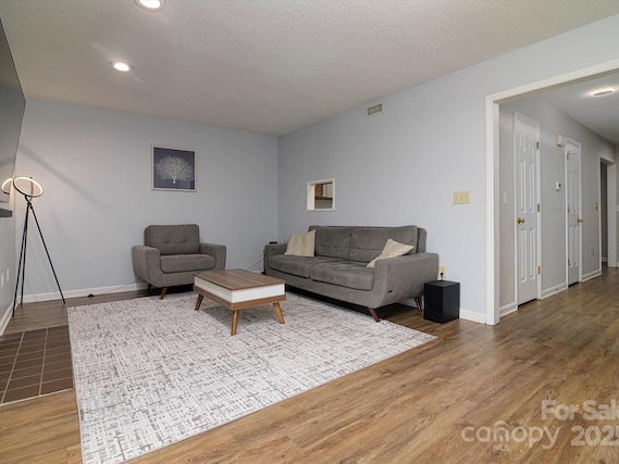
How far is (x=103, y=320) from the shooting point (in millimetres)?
3174

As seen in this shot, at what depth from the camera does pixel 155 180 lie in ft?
15.8

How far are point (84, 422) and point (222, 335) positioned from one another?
4.05 ft

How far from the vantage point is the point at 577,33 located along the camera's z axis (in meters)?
2.54

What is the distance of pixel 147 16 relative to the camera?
2360 millimetres

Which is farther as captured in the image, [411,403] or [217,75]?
[217,75]

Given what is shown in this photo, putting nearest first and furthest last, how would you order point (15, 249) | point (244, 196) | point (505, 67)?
point (505, 67)
point (15, 249)
point (244, 196)

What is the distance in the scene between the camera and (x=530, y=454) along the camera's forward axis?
53.4 inches

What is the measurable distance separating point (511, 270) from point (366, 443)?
2899 mm

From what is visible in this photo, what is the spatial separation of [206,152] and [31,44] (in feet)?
8.63

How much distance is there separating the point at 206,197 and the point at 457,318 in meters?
3.94

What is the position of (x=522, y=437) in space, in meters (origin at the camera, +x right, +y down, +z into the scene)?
(0.93, 0.90, 1.46)

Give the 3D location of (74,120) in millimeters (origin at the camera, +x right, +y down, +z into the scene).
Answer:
(-3007, -1432, 4215)

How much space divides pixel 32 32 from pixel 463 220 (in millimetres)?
4006

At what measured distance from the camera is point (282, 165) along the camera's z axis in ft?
19.6

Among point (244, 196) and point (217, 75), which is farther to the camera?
point (244, 196)

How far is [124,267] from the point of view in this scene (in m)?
4.57

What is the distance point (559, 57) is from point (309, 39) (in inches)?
77.8

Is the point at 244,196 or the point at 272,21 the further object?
the point at 244,196

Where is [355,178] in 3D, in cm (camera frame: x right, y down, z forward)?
(62, -72, 451)

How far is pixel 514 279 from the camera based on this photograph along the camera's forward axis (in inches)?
141

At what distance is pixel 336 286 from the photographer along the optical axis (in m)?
3.44

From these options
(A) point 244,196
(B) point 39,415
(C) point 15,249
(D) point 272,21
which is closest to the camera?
(B) point 39,415
